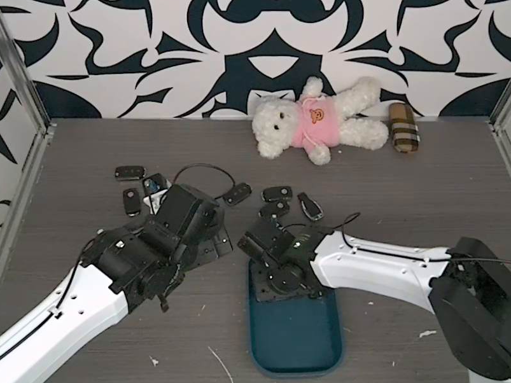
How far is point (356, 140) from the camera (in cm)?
110.9
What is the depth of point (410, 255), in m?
0.561
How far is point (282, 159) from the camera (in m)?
1.137
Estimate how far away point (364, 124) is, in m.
1.103
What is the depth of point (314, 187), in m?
1.113
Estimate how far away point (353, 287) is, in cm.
61.4
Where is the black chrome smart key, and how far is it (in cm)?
(310, 206), 105.1 cm
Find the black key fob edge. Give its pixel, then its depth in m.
(270, 194), 1.059 m
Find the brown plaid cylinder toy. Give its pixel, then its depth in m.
(405, 133), 1.150 m
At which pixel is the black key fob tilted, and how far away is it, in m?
(235, 194), 1.063 m
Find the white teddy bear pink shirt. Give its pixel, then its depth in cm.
(318, 122), 111.4 cm
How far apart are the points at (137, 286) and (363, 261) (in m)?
0.270
